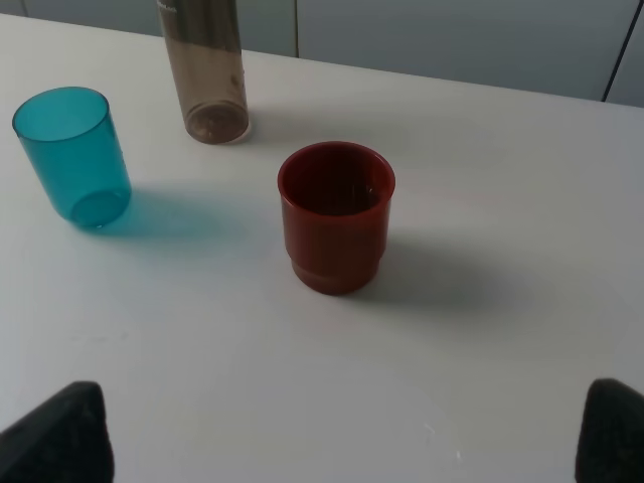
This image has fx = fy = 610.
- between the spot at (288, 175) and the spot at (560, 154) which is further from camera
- the spot at (560, 154)
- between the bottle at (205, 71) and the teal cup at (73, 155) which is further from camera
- the bottle
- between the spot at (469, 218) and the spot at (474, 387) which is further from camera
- the spot at (469, 218)
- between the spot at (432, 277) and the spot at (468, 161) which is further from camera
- the spot at (468, 161)
